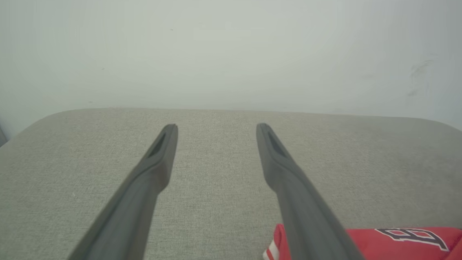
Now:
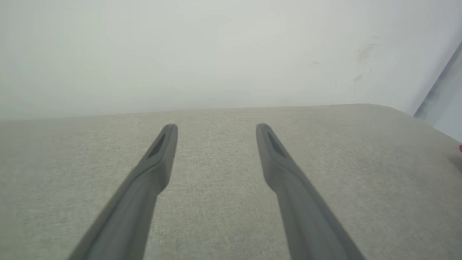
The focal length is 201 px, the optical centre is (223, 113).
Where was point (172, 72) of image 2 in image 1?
[237, 80]
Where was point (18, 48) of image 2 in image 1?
[131, 57]
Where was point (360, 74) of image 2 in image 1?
[414, 89]
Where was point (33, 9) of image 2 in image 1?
[145, 30]
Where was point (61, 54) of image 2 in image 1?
[159, 63]
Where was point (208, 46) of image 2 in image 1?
[269, 60]
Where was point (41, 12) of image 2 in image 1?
[151, 32]
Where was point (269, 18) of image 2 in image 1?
[324, 36]
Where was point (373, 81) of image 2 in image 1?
[429, 96]
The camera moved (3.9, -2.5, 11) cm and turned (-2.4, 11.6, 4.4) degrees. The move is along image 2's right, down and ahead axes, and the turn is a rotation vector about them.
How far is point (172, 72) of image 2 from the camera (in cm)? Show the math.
Same point in image 1: (237, 80)
Lens distortion: small
Corrected for the turn = (237, 80) rotated by (2.4, -11.6, -4.4) degrees = (193, 72)
Shift in x = 193 − 172 = 21 px
Pixels from centre = 193 − 223 = -30 px
Depth = (focal length × move right − pixels from centre × move ahead) / shift = (201 × 3.9 − (-30) × 11) / 21 = (783.9 − (-330)) / 21 = 1113.9 / 21 = 53.0 cm
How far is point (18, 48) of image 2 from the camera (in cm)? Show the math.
Same point in image 1: (131, 57)
Lens distortion: too large to triangulate
Estimated depth ≈ 40.7 cm
